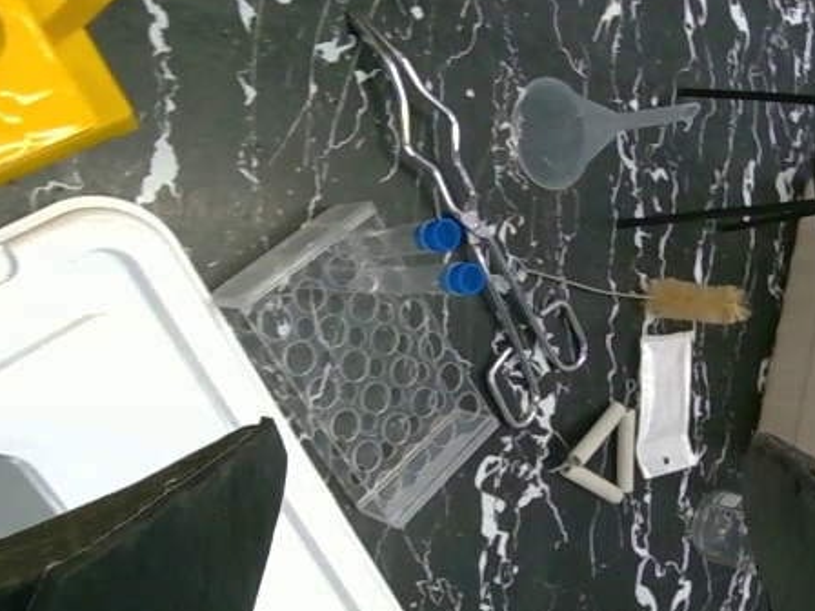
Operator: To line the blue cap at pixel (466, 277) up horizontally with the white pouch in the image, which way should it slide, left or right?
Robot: right
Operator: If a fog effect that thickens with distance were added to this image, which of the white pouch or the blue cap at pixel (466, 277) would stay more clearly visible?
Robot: the blue cap
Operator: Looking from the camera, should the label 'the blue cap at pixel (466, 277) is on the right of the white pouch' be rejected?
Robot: yes
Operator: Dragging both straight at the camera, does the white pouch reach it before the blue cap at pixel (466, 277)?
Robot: no
